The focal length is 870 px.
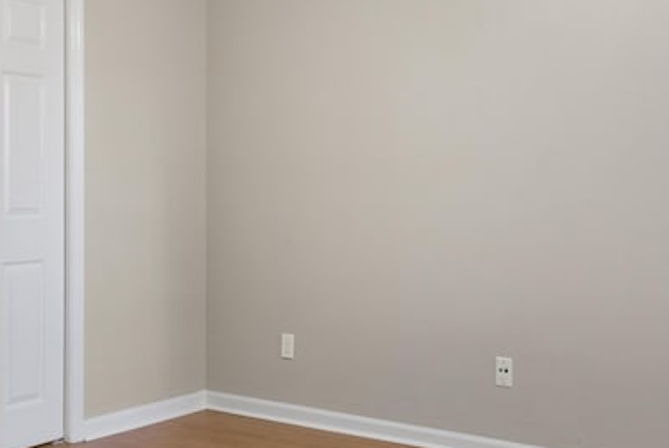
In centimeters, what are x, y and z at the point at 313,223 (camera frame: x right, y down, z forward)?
(-11, -1, 440)

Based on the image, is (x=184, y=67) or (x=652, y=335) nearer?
(x=652, y=335)

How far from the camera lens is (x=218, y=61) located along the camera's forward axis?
187 inches

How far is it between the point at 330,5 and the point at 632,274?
6.41ft

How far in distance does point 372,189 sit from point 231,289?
1051 mm

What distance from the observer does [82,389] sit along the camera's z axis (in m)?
4.14

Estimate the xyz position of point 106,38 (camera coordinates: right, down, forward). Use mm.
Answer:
(-1124, -915, 4235)

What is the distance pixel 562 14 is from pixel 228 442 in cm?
246

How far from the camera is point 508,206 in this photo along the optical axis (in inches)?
148

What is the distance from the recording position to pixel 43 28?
156 inches

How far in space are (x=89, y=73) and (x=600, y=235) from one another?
2.48 m

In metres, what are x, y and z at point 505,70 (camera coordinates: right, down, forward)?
(0.74, -0.67, 3.76)

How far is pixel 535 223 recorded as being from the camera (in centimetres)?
370

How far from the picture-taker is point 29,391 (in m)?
3.97

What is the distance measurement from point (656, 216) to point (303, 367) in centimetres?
192

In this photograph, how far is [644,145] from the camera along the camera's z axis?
3420mm

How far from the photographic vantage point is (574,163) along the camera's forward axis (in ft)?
11.8

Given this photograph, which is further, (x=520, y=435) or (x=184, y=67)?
(x=184, y=67)

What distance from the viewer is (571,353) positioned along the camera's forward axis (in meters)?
3.62

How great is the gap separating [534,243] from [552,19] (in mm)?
951
